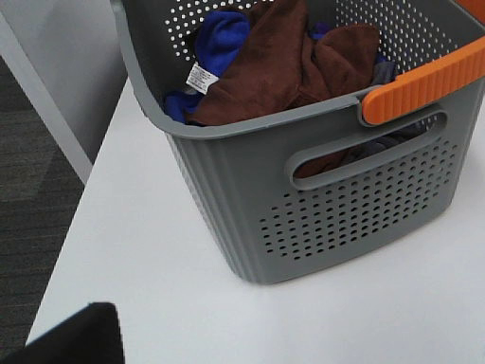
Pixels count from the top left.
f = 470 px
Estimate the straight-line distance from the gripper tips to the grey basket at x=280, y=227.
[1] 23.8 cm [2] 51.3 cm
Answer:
[1] 23.8 cm
